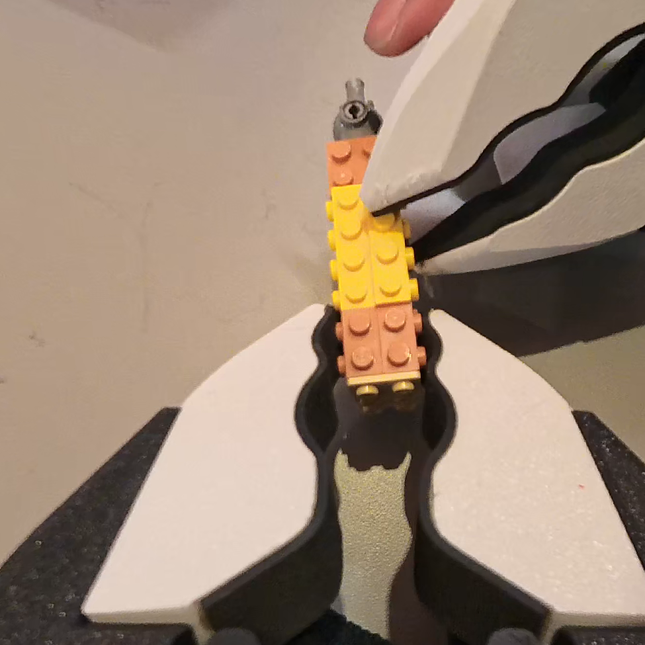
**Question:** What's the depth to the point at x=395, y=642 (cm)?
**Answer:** 13.1

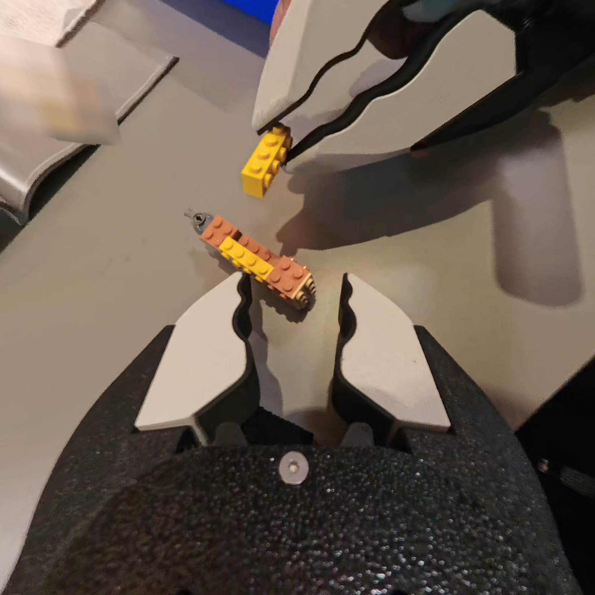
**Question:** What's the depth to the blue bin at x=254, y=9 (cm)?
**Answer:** 21.6

